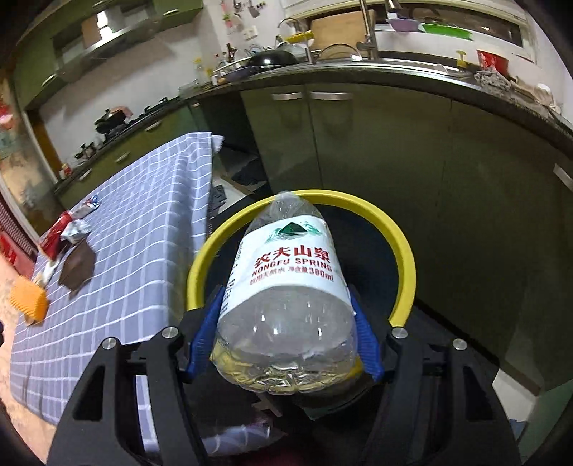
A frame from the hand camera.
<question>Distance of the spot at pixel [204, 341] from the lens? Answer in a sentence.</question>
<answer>The z-distance from the camera to the spot at pixel [204, 341] is 79 mm.</answer>
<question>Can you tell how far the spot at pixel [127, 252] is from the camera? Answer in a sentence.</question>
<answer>The spot at pixel [127, 252] appears at a camera distance of 216 mm.</answer>
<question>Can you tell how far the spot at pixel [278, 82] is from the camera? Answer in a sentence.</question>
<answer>The spot at pixel [278, 82] has a depth from the camera of 578 mm.</answer>
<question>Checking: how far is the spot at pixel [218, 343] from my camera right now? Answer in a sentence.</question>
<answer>By my estimate, the spot at pixel [218, 343] is 92 mm from the camera.</answer>
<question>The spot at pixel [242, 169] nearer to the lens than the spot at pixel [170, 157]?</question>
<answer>No.</answer>
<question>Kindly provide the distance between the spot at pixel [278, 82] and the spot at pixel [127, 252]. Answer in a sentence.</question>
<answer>From the spot at pixel [278, 82] to the spot at pixel [127, 252] it is 642 mm.</answer>
